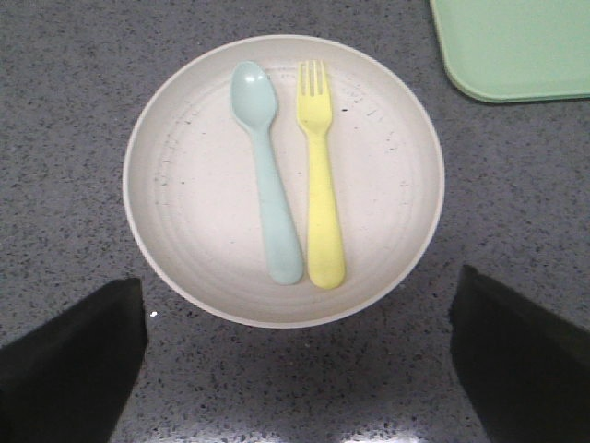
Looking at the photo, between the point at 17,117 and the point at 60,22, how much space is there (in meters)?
0.088

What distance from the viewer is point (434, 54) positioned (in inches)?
13.51

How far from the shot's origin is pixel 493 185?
0.997ft

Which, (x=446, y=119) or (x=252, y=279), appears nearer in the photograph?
(x=252, y=279)

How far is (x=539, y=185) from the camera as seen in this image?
0.992ft

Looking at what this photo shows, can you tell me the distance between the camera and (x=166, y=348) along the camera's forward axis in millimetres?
271

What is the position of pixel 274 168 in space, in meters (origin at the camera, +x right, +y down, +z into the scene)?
(-0.015, -0.022, 0.309)

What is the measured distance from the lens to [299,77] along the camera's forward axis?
32.7cm

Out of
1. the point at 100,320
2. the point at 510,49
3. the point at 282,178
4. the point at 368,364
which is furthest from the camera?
the point at 510,49

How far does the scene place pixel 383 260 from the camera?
280mm

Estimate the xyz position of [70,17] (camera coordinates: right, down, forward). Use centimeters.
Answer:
(-18.0, -14.6, 36.5)

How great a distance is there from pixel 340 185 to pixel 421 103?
8.8 cm

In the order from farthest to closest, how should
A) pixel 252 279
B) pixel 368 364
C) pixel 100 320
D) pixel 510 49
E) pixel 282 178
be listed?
1. pixel 510 49
2. pixel 282 178
3. pixel 252 279
4. pixel 368 364
5. pixel 100 320

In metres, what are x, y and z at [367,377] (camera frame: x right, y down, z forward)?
(0.041, 0.101, 0.261)

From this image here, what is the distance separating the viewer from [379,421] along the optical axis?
0.252 meters

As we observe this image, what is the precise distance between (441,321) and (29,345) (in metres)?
0.243

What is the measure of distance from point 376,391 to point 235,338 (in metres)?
0.087

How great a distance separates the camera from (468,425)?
249 millimetres

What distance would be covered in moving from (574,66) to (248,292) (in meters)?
0.283

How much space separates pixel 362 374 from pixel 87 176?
0.733ft

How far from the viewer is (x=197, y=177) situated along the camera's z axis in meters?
0.312

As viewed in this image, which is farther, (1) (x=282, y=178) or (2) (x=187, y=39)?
(2) (x=187, y=39)
